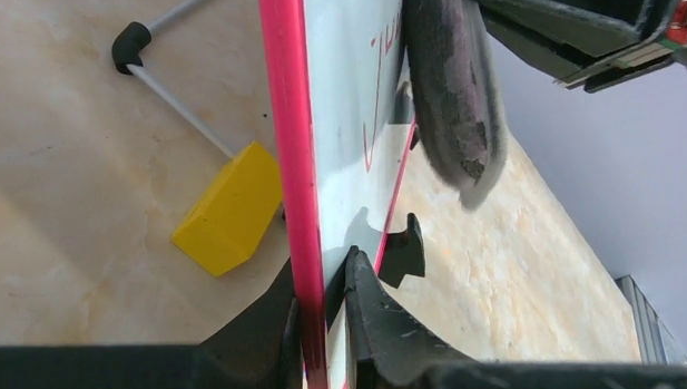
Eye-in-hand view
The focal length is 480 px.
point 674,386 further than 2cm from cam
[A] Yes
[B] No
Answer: A
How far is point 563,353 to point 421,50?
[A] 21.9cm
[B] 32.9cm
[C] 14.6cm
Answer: B
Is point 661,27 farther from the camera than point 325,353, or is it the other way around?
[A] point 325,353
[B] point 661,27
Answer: B
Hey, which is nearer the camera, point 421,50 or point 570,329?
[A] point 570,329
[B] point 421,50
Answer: B
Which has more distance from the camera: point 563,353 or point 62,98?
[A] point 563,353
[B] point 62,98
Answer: A
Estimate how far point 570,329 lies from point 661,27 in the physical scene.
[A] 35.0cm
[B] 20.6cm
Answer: A
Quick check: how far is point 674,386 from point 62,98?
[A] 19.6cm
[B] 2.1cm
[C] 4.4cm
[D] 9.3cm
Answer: A
